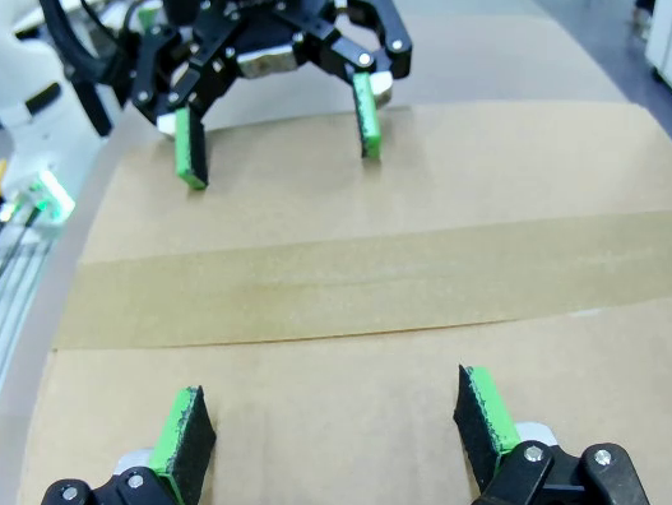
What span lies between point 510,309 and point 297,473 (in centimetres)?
9.8

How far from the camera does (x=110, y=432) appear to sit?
0.149m

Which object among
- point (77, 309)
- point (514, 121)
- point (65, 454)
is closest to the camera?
point (65, 454)

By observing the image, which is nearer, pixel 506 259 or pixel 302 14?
pixel 506 259

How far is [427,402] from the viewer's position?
5.82 inches

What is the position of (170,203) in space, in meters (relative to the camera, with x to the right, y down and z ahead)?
(-0.086, -0.026, 0.230)

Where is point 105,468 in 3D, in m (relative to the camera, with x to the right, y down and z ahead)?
(-0.082, 0.076, 0.139)

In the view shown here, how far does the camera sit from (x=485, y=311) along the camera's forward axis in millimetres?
169

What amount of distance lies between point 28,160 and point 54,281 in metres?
0.220

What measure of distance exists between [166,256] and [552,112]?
9.57 inches

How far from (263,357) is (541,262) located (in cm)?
11.9

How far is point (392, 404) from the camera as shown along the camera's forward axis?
0.489 feet

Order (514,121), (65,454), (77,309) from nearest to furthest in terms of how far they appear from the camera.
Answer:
(65,454) → (77,309) → (514,121)

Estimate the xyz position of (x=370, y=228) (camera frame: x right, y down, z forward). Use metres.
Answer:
(0.015, -0.010, 0.202)

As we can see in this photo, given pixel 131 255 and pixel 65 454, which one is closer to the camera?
pixel 65 454

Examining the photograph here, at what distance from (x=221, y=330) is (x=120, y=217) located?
0.101 meters

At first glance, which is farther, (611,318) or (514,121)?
(514,121)

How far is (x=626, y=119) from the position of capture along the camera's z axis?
256 millimetres

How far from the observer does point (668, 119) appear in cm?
174.4

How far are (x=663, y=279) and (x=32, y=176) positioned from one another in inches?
21.73

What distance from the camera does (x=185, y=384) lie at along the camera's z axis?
0.522 ft

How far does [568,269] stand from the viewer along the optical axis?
177 mm

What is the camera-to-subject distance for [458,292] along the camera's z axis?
0.575 ft
